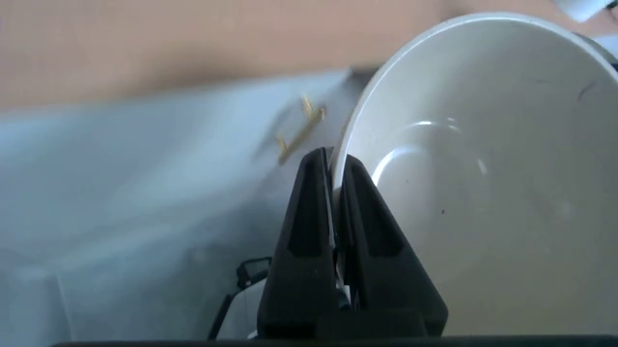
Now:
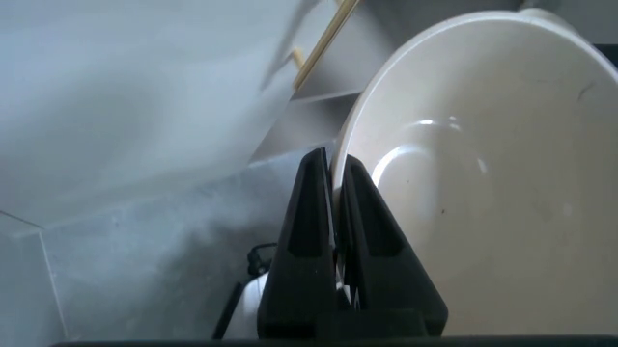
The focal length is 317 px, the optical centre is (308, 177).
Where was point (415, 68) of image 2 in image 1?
moved
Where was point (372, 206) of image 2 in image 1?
on the gripper
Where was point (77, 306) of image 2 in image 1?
out of view
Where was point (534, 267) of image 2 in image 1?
out of view
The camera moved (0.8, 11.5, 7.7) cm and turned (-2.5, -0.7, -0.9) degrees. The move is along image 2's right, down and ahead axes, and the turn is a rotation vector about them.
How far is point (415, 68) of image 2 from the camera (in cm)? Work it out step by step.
In image 1: it moved, so can't triangulate
Estimated depth ≈ 13.1 cm
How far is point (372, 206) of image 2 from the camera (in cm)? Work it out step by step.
In image 1: it moves with the camera, so can't triangulate
Estimated depth ≈ 9.1 cm
